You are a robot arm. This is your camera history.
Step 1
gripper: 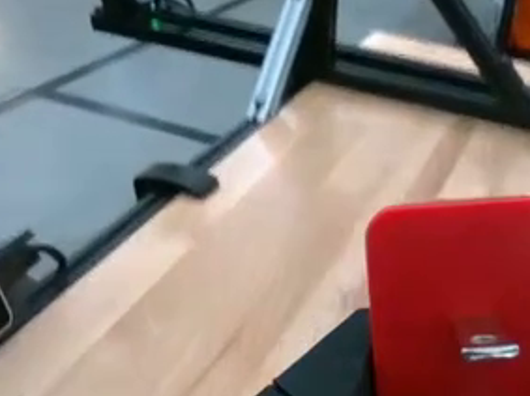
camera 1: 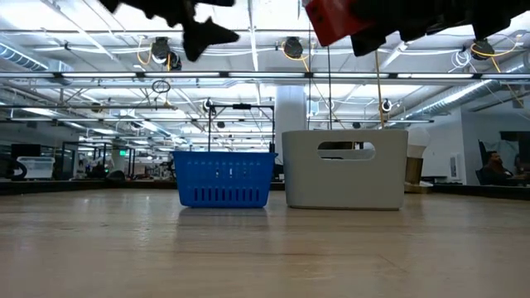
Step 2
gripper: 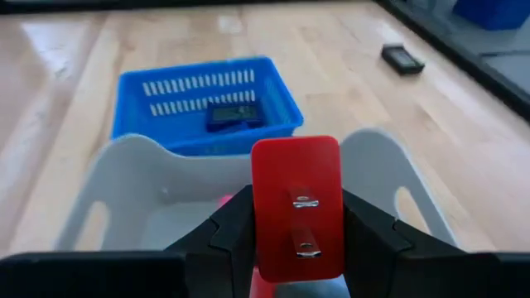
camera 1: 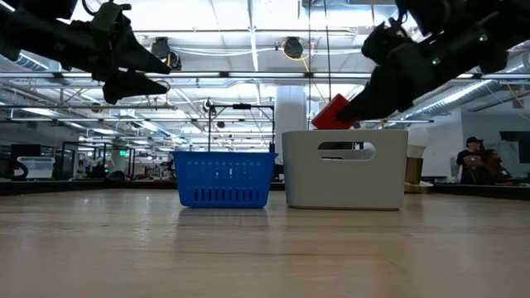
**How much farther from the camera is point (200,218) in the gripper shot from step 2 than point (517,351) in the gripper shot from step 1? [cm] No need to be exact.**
14

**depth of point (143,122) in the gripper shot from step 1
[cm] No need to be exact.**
237

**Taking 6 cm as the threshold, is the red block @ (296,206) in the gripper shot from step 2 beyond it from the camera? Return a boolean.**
true

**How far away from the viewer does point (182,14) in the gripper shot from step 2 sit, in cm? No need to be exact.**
48

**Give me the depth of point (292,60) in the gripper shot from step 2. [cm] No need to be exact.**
39

